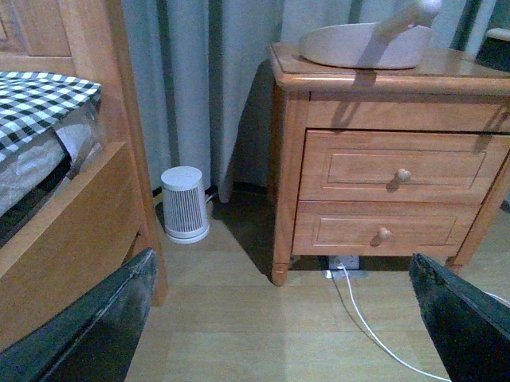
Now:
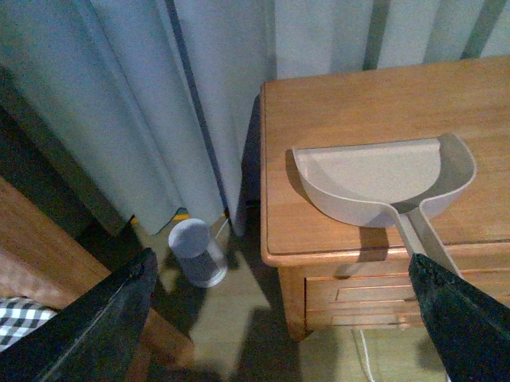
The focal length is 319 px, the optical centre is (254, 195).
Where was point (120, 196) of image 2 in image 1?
hidden
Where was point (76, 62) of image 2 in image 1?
hidden
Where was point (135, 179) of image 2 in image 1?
hidden
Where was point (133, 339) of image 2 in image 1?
on the gripper
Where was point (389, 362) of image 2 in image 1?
out of view
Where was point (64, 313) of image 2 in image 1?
on the gripper
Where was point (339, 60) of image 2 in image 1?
hidden
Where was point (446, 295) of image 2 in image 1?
on the gripper
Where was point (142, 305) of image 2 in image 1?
on the gripper
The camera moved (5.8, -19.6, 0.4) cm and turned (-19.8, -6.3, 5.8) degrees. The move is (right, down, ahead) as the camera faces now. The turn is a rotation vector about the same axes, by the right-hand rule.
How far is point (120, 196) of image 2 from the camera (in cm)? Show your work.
In image 1: hidden, so can't triangulate
Estimated depth ≈ 89.8 cm
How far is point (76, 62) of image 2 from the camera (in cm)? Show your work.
In image 1: hidden, so can't triangulate
Estimated depth ≈ 59.0 cm
